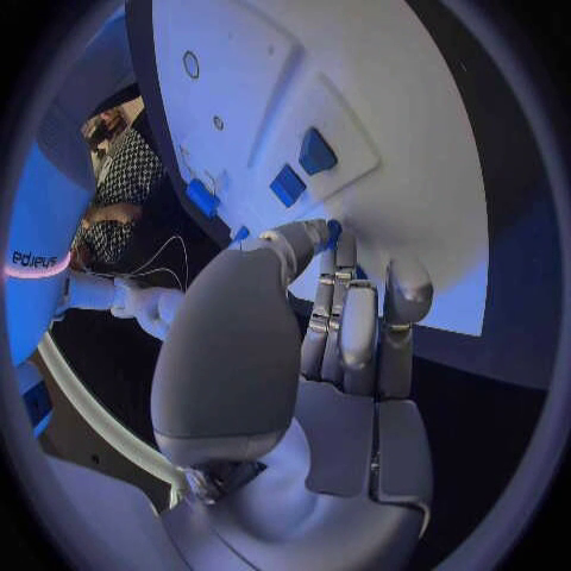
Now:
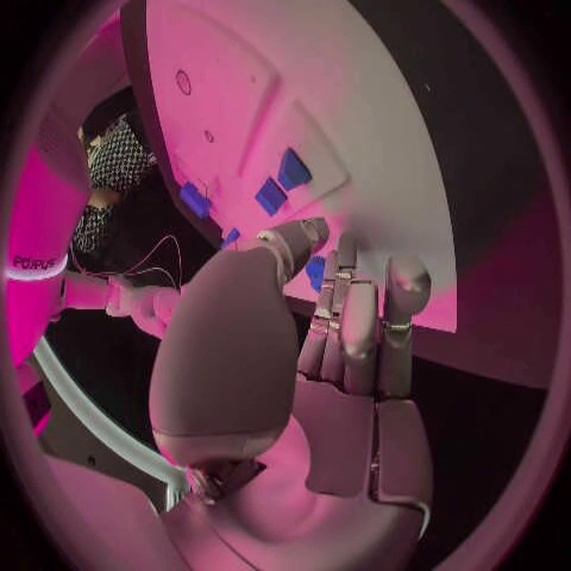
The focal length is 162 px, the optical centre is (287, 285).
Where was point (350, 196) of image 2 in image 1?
[379, 184]
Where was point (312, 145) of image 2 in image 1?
[339, 124]
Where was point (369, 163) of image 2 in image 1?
[403, 146]
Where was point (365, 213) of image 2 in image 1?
[395, 204]
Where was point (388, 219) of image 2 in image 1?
[420, 210]
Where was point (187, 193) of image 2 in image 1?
[193, 190]
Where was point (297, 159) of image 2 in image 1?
[322, 140]
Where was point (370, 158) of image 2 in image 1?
[404, 141]
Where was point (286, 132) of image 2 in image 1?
[308, 110]
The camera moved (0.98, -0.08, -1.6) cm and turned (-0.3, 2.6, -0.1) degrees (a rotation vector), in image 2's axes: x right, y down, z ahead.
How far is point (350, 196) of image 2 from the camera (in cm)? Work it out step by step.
In image 1: (379, 184)
Lens distortion: too large to triangulate
Depth by eye ≈ 10.4 cm
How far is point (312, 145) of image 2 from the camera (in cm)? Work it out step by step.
In image 1: (339, 124)
Lens distortion: too large to triangulate
Depth by eye ≈ 8.5 cm
